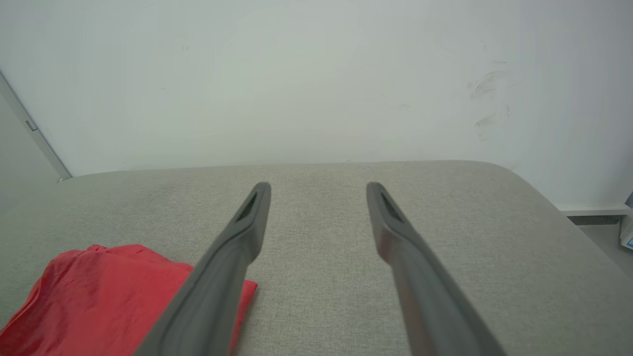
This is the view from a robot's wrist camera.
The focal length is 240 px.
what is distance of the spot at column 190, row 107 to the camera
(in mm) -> 689 mm
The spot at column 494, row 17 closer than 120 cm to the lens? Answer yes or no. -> yes
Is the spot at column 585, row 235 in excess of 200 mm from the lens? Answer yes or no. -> yes
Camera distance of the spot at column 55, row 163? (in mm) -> 862 mm
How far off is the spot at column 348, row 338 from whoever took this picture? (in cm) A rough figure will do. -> 23 cm
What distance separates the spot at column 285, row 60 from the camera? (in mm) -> 597 mm
